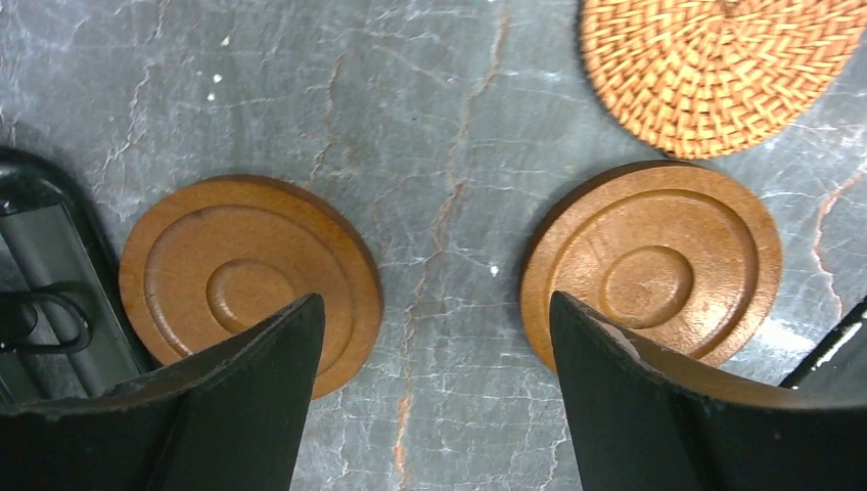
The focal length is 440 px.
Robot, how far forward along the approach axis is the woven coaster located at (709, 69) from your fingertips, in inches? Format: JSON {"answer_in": 2.7}
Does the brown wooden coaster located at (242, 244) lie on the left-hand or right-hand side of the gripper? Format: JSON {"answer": "left"}
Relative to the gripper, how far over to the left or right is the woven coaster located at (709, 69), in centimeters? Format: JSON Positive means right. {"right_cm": 9.9}
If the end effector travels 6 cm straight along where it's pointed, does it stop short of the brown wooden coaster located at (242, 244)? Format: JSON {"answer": false}
